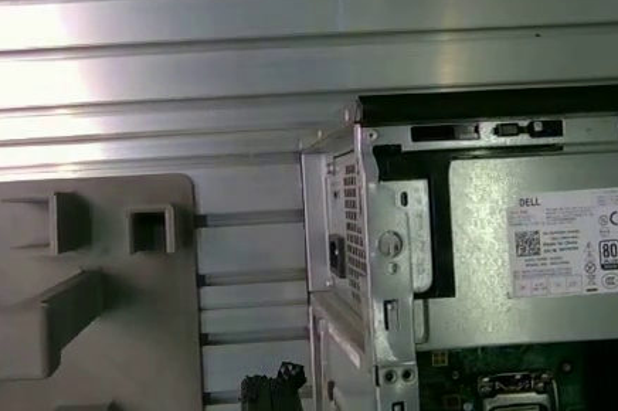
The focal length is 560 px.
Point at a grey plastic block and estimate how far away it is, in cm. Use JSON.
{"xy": [27, 335], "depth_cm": 23.2}
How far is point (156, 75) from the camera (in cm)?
38.2
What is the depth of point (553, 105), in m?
0.22
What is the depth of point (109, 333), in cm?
37.0
